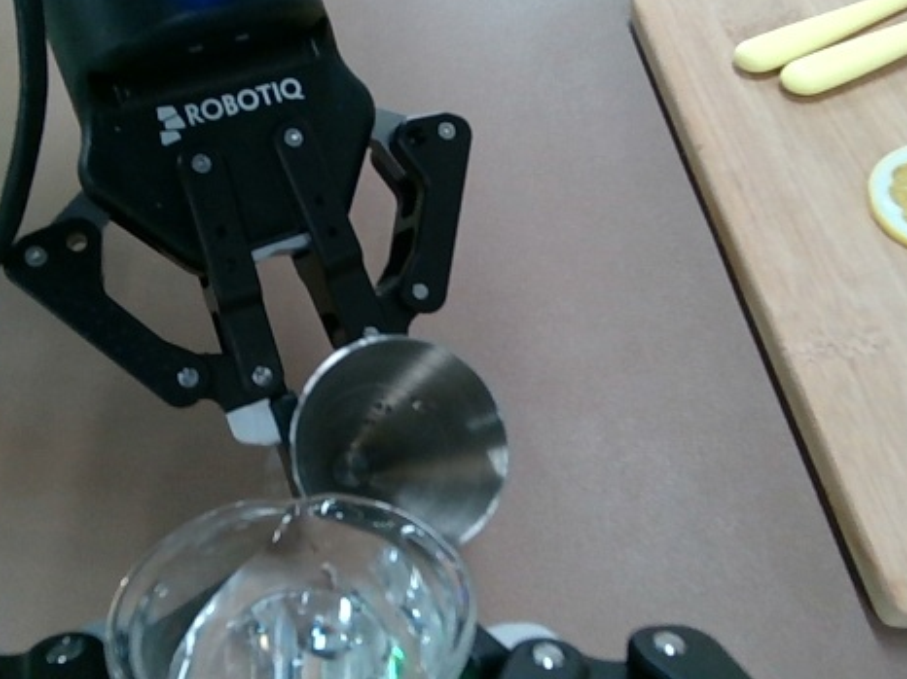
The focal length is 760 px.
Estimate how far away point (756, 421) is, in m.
0.280
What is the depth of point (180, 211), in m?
0.191
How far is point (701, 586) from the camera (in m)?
0.253
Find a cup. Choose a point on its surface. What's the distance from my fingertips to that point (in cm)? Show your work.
Where the fingertips would meet: at (331, 582), depth ~ 16.4 cm
Cup: at (290, 635), depth ~ 12.1 cm
Forward = object depth - fingertip depth = 12.1 - 16.4 = -4.3 cm
Right of the fingertips ~ -0.4 cm
Down from the fingertips ~ -0.7 cm
Total distance = sqrt(forward**2 + right**2 + down**2) = sqrt((-4.3)**2 + (-0.4)**2 + (-0.7)**2) = 4.4 cm
